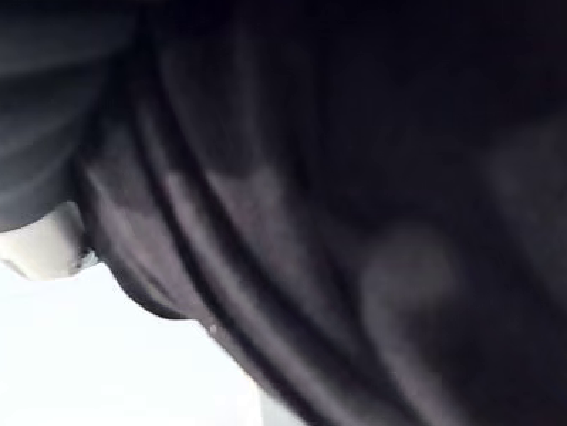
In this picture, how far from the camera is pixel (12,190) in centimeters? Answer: Around 7.5 cm
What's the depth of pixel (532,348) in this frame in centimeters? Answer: Around 6.1 cm
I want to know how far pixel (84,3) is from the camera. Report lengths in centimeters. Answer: Around 5.5 cm
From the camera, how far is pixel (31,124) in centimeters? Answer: Around 6.4 cm
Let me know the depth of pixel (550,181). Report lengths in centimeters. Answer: Around 6.5 cm
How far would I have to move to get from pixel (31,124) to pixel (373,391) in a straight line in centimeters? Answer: Around 6.7 cm
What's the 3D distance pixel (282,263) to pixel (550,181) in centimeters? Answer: Around 4.0 cm
